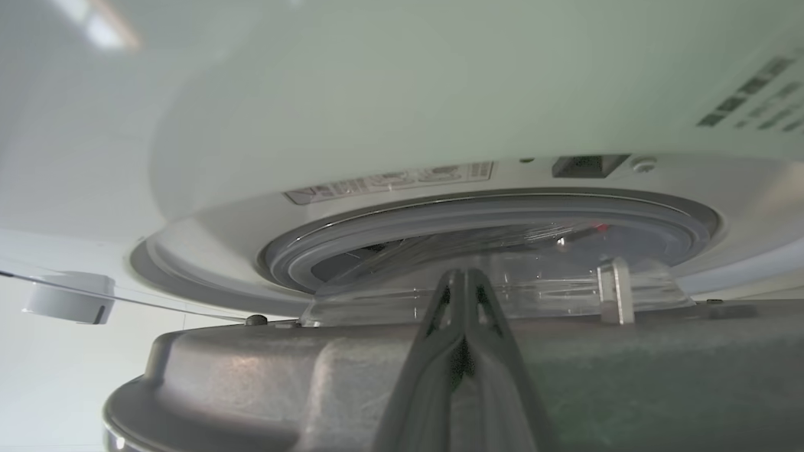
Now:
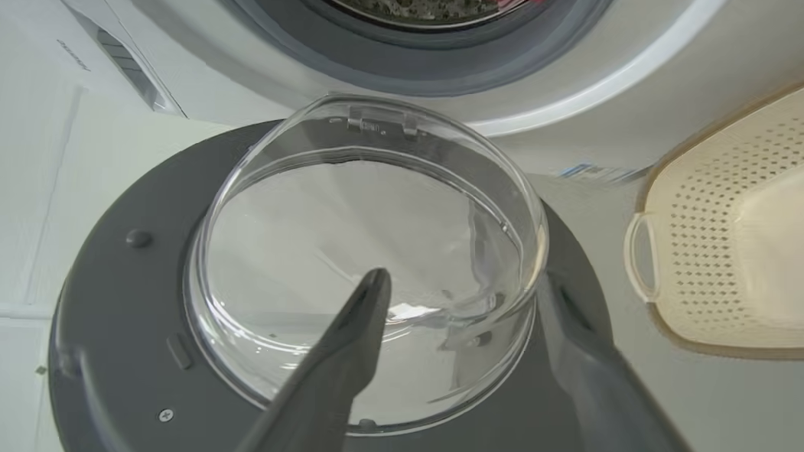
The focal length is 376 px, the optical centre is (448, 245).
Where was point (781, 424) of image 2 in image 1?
out of view
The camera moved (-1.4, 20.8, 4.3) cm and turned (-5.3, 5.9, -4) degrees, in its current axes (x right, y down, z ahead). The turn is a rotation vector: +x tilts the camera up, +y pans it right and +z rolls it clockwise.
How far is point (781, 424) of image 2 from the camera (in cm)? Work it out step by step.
Match in image 1: out of view, so can't triangulate
Depth by eye ≈ 40.5 cm
